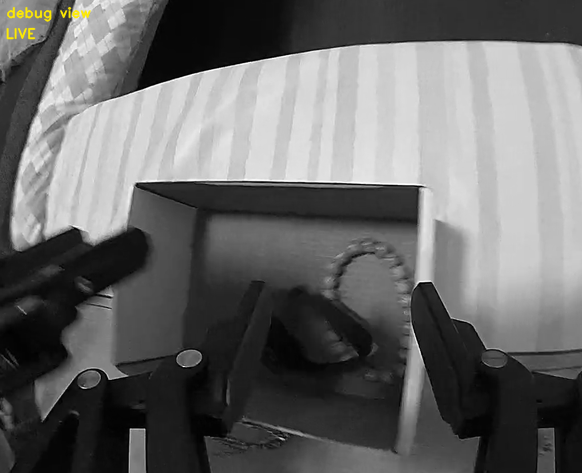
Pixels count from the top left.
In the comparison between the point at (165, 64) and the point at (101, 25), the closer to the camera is the point at (101, 25).
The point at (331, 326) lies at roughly 19.4 cm from the camera.
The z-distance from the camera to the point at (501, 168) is 19.0 cm.
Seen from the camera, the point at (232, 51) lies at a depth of 89.2 cm.
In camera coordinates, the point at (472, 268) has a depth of 19.1 cm.
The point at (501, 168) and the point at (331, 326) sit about 14.3 cm from each other.
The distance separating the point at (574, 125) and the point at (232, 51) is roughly 92.4 cm.
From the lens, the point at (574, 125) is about 17.1 cm away.
